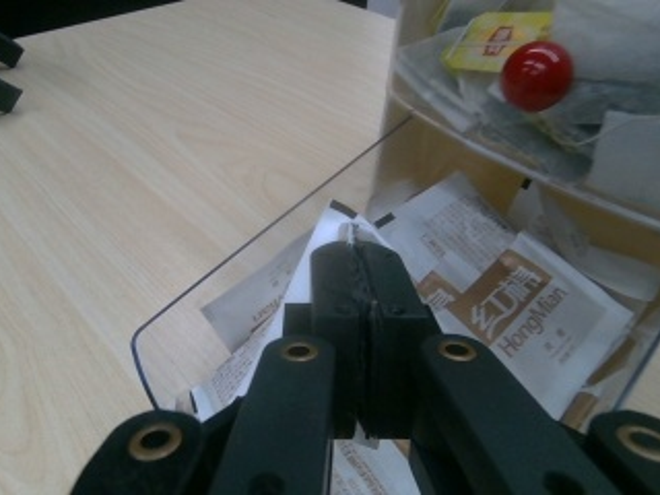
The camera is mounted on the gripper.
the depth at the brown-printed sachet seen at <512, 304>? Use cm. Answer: 16.1 centimetres
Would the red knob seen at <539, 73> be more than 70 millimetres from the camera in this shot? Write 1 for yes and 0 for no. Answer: 1
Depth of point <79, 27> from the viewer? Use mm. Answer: 469 millimetres
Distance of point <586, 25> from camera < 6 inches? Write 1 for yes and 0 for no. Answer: 1
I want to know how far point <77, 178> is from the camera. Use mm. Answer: 291 millimetres
